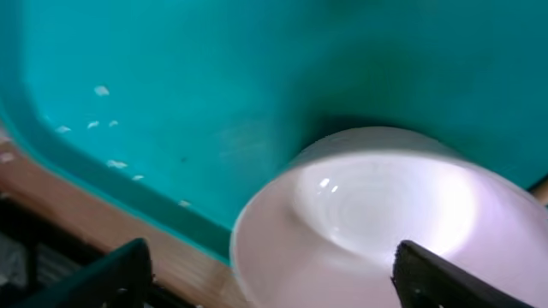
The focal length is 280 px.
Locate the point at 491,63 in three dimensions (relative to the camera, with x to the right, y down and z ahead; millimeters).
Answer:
(86, -35, 107)

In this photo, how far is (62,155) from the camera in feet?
0.59

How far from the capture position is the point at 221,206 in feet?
0.60

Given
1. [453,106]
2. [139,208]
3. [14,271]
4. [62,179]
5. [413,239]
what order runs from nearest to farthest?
1. [453,106]
2. [413,239]
3. [139,208]
4. [62,179]
5. [14,271]

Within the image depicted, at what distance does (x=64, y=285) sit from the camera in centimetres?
6.2

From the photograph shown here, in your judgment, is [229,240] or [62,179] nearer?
[229,240]

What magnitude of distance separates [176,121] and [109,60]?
0.05m

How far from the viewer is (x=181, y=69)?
0.14 metres

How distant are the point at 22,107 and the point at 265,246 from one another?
0.17 m

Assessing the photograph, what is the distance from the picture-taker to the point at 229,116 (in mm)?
149

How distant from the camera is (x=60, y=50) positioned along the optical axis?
0.521 feet

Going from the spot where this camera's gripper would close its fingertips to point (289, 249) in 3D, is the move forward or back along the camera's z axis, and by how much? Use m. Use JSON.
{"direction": "forward", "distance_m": 0.056}

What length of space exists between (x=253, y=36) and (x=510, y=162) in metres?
0.13

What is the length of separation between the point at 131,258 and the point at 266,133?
8.6 centimetres

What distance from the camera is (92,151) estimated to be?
0.19m

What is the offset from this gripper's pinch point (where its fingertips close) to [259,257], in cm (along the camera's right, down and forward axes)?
(-0.5, 1.6, 4.0)

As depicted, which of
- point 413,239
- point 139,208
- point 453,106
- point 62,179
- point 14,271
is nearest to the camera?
point 453,106

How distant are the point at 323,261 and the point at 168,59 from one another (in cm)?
13.9

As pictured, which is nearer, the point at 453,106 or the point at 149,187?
the point at 453,106

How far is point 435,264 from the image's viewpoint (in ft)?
0.24

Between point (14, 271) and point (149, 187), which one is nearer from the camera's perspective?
point (149, 187)

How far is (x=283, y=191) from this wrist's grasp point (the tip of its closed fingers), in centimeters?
5.1

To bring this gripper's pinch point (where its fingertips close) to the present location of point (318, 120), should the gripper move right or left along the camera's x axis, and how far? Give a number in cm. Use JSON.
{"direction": "right", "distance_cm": 2.3}

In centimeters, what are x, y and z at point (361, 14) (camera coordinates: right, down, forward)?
(3.6, -5.6, 11.1)

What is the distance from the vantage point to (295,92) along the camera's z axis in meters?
0.13

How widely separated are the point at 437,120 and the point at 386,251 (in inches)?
3.12

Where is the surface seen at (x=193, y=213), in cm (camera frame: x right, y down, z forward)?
(-5.1, 4.0, 18.4)
